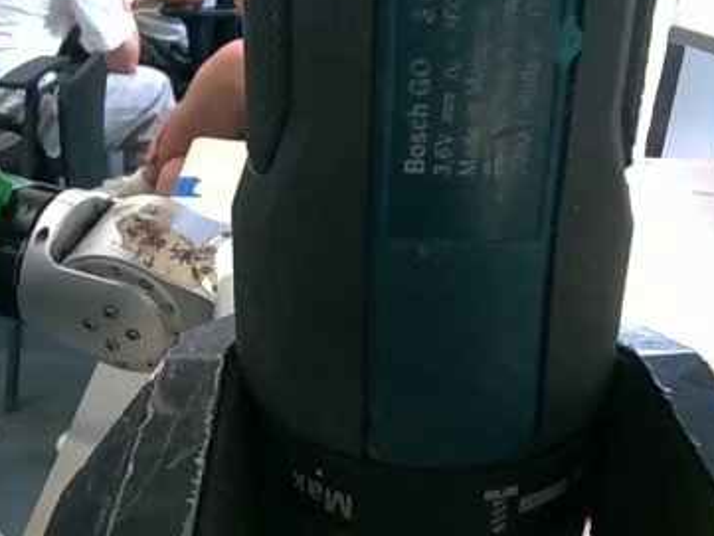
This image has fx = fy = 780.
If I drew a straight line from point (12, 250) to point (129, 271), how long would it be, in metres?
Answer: ~0.044 m
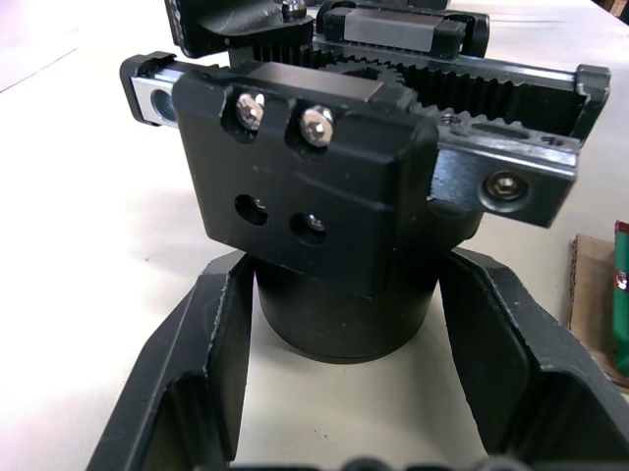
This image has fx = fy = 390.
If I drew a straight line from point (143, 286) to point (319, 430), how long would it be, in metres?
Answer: ~0.065 m
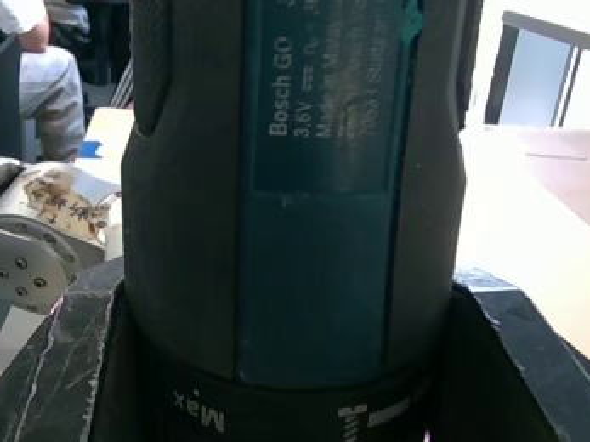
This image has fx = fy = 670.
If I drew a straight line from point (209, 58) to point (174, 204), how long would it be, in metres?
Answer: ~0.015 m
